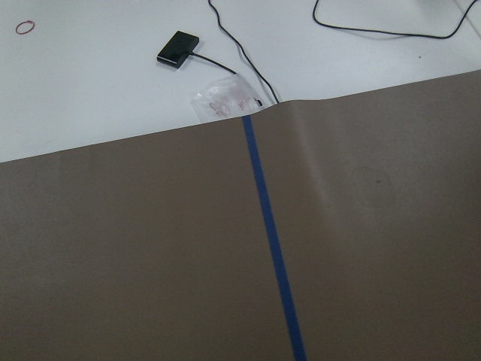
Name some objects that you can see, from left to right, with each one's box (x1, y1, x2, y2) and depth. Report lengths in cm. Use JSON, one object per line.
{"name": "brown paper sheet", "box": [0, 71, 481, 360], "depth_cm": 36.3}
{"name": "black electronic adapter", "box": [157, 31, 199, 68], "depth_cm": 61.4}
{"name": "clear plastic bag", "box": [191, 74, 264, 123], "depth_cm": 56.1}
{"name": "blue tape strip", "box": [243, 116, 307, 361], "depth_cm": 30.9}

